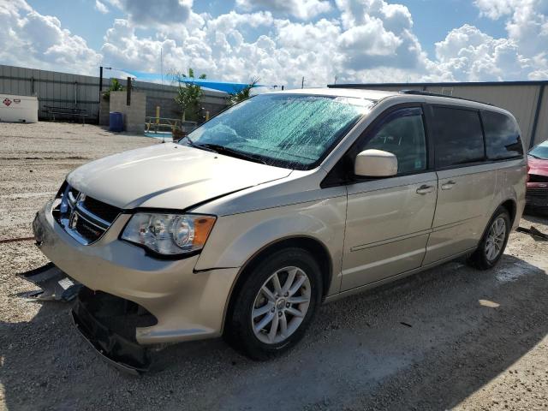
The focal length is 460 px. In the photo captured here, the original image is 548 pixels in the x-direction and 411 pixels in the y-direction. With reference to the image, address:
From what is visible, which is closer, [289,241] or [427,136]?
[289,241]

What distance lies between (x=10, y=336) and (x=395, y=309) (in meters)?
2.97

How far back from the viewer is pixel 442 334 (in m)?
3.64

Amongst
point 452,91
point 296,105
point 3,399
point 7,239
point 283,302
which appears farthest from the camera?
point 452,91

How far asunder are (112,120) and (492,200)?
1992 centimetres

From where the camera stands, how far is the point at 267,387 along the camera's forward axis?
2.77 meters

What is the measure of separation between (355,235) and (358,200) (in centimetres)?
25

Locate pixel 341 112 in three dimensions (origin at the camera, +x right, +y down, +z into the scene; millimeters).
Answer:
(518, -717, 3535)

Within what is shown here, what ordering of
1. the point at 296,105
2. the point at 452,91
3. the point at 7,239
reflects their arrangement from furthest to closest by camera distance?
the point at 452,91 → the point at 7,239 → the point at 296,105

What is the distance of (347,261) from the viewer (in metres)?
3.29

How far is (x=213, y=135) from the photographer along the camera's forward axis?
388 centimetres

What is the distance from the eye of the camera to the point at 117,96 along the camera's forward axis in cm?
2248

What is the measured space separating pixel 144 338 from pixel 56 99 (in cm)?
2735

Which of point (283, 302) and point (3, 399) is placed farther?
point (283, 302)

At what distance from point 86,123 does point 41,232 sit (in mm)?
24761

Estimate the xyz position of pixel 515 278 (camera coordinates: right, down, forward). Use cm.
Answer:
(270, 82, 511)

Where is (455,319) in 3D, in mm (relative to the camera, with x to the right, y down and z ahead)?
(1557, 983, 3941)

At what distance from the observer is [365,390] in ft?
9.30

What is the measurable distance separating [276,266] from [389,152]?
126cm

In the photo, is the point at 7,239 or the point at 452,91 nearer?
the point at 7,239

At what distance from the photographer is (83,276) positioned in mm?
2629

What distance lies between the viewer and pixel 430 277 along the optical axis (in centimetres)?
490

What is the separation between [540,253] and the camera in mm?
6152
